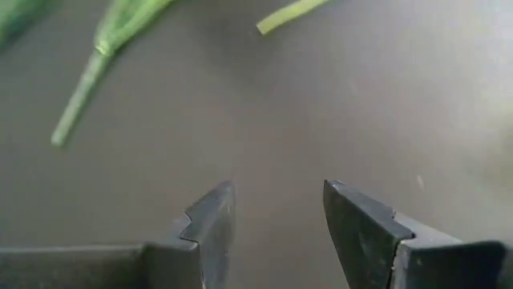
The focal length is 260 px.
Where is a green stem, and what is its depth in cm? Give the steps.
Position in the image: (100, 59)
Endpoints: (52, 144), (103, 53)
Span in pixels = sqrt((103 - 52)**2 + (144 - 53)**2) = 104 px
Actual span ~ 10.0 cm
Distance = focal length * actual span / span in pixels = 260 * 10.0 / 104 = 25.0 cm
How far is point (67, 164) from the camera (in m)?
0.227
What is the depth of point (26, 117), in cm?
25.1
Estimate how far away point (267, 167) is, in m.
0.201
